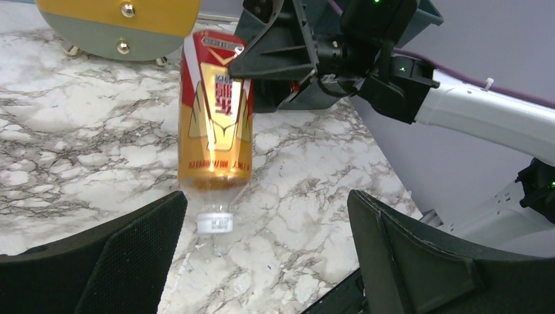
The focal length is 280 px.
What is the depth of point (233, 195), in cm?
24.9
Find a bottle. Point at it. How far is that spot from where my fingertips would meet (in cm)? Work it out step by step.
Where the fingertips would meet: at (266, 196), depth ~ 14.9 cm
Bottle: at (214, 140), depth ~ 23.4 cm
Ahead = object depth - fingertip depth = 23.4 - 14.9 = 8.5 cm
Right of the fingertips ~ -4.6 cm
Down from the fingertips ~ -3.5 cm
Straight-line distance = sqrt(ahead**2 + right**2 + down**2) = sqrt(8.5**2 + (-4.6)**2 + (-3.5)**2) = 10.3 cm
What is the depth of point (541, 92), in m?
0.604
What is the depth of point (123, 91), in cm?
52.3
